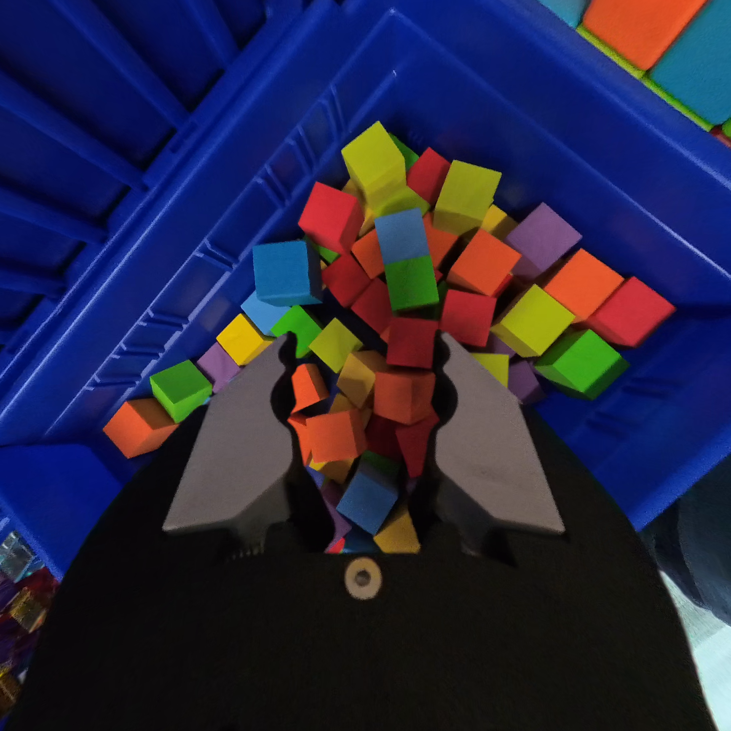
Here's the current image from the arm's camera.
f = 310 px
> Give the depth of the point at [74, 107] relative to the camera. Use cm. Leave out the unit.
10.7
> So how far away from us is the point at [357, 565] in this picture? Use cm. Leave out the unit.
5.1
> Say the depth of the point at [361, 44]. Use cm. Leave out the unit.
13.8
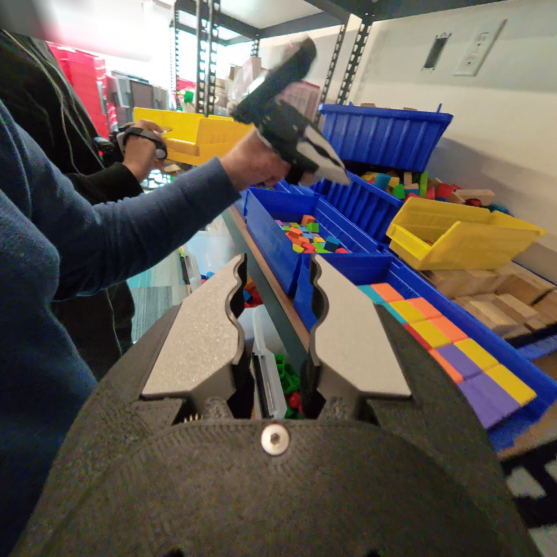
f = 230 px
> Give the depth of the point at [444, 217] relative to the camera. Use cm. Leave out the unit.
48.0
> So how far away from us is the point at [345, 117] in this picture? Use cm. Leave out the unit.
52.7
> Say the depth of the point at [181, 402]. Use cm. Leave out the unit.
6.0
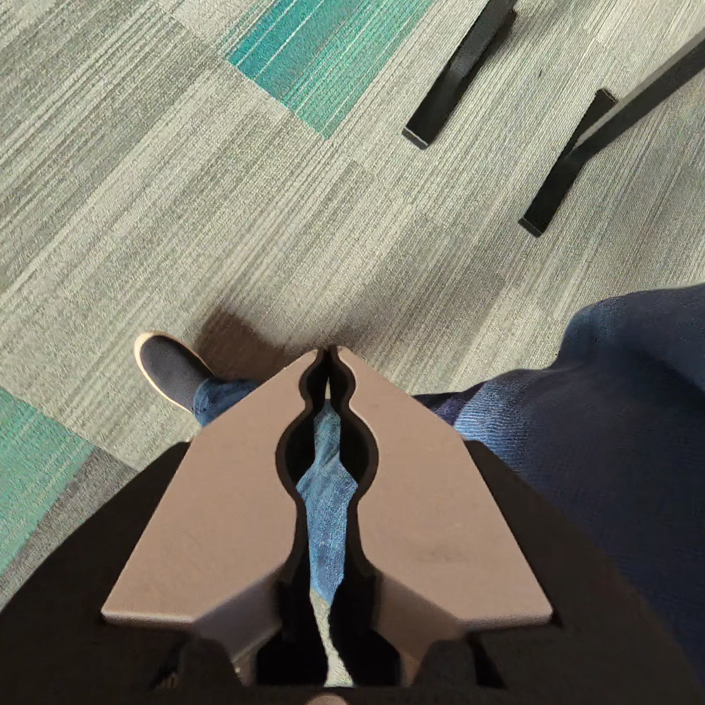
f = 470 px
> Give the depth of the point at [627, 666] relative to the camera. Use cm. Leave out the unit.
5.6
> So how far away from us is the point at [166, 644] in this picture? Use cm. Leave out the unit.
5.6
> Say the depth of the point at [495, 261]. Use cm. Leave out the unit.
131.3
